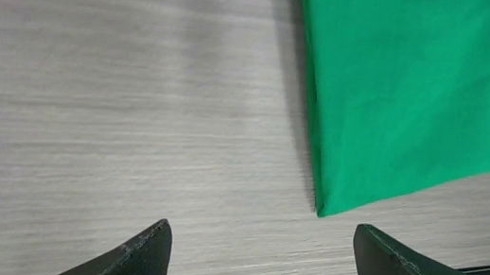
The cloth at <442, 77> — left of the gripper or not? no
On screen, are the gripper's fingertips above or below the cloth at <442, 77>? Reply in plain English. In the picture, the gripper's fingertips are below the cloth at <442, 77>.
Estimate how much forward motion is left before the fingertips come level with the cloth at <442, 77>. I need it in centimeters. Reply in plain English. Something like 16.7 centimeters.
